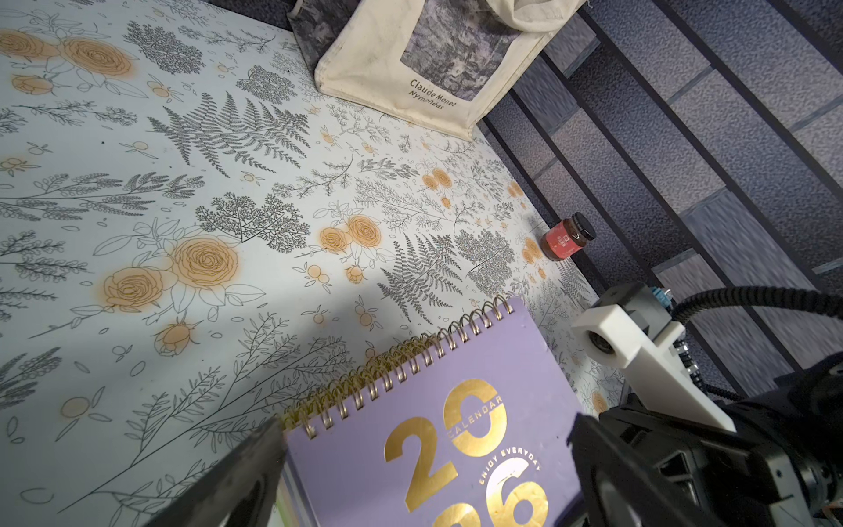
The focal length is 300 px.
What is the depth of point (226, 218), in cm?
24.2
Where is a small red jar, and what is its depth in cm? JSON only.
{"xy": [566, 238], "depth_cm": 55.2}
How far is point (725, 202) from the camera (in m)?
0.538
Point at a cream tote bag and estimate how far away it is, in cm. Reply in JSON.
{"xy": [428, 61], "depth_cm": 44.4}
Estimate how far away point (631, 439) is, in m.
0.192
